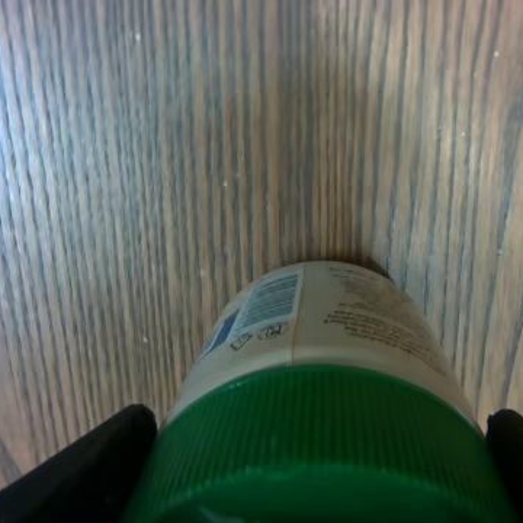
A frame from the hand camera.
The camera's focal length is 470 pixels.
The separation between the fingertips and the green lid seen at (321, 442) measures three centimetres.
